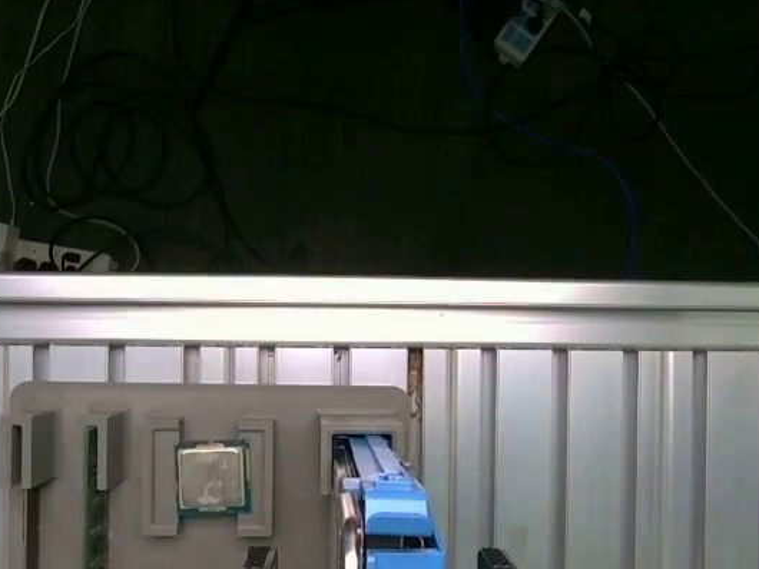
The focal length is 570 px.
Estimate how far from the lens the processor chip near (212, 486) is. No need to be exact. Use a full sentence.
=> Measured from the camera, the processor chip near (212, 486) is 0.28 m away.
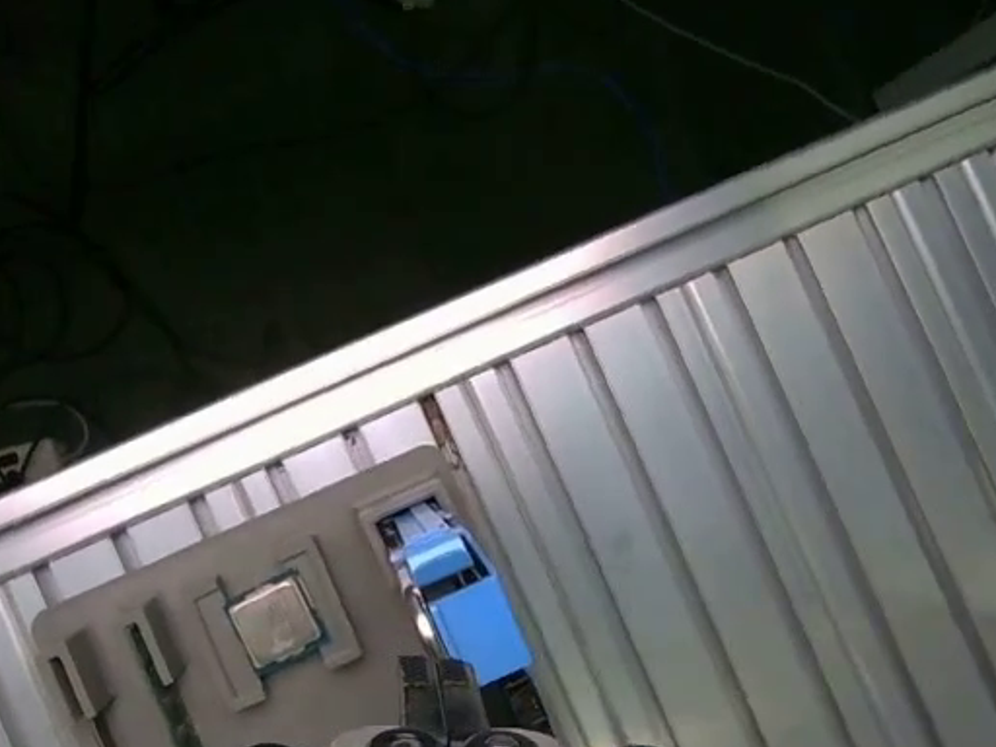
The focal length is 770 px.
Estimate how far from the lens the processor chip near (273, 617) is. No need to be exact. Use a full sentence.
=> Measured from the camera, the processor chip near (273, 617) is 0.34 m away.
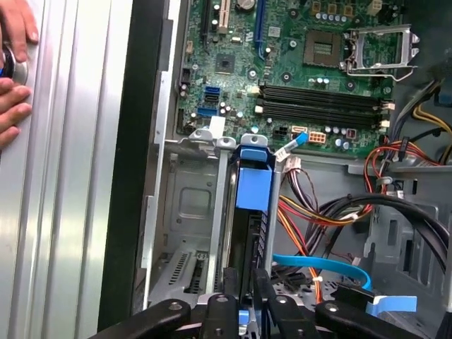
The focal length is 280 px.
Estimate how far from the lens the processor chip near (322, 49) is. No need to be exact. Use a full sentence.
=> Measured from the camera, the processor chip near (322, 49) is 0.32 m away.
